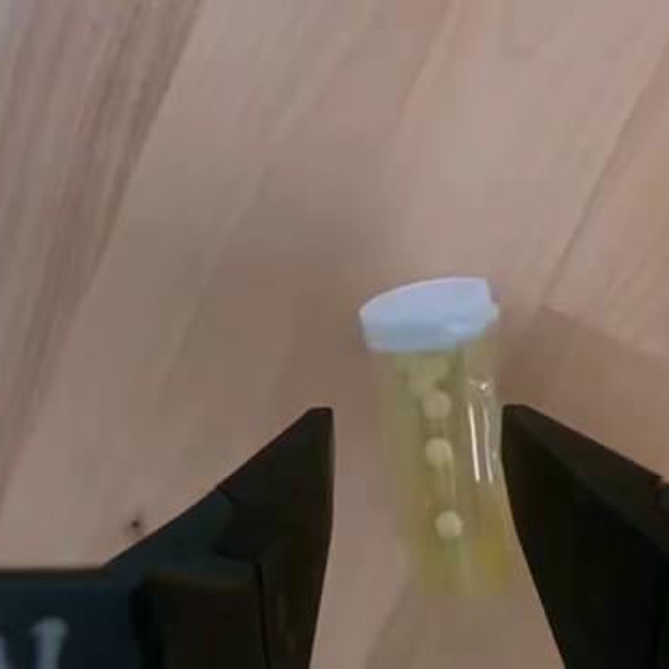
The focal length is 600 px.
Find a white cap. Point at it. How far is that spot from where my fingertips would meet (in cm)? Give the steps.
Where the fingertips would meet: pixel (423, 438), depth ≈ 10.9 cm
White cap: pixel (426, 311), depth ≈ 13.1 cm
Forward = object depth - fingertip depth = 13.1 - 10.9 = 2.2 cm
Right of the fingertips ≈ 0.3 cm
Down from the fingertips ≈ -2.4 cm
Distance = √(forward² + right² + down²) = √(2.2² + 0.3² + (-2.4)²) = 3.3 cm
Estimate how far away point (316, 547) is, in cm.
9.1
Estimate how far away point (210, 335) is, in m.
0.131
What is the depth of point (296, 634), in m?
0.079
